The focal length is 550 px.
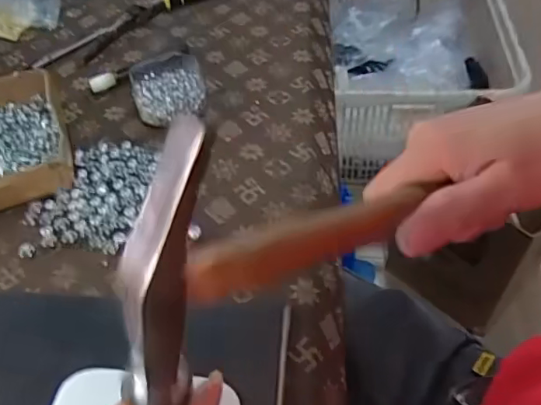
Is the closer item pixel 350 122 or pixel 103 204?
pixel 103 204

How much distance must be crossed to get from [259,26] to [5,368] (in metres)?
0.43

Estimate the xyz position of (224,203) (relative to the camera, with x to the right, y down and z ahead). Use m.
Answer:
(-0.039, 0.001, 0.462)

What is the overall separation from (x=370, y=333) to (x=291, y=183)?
0.552 feet

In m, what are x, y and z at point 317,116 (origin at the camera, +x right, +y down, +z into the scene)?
(0.045, -0.083, 0.530)

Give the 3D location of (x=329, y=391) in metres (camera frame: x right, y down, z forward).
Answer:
(0.038, 0.125, 0.374)

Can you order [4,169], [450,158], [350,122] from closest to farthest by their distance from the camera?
[450,158] < [4,169] < [350,122]

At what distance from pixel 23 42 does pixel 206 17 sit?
21.4 cm

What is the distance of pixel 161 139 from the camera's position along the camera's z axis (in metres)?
0.51

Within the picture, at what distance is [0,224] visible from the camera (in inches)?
17.95

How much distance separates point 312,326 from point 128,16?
424 millimetres

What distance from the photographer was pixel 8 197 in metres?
0.46

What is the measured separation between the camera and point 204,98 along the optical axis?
0.52 metres

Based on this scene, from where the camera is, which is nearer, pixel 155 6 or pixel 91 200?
pixel 91 200

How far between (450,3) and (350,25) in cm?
27.7

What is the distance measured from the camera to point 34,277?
42.6 centimetres

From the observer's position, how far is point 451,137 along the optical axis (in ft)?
0.98

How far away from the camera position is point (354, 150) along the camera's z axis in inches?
52.61

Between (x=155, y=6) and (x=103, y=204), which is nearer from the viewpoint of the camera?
(x=103, y=204)

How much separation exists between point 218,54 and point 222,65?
0.075 feet

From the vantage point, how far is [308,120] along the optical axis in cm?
51.8

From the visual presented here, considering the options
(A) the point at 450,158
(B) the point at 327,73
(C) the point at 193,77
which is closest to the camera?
(A) the point at 450,158

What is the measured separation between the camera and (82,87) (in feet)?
1.83
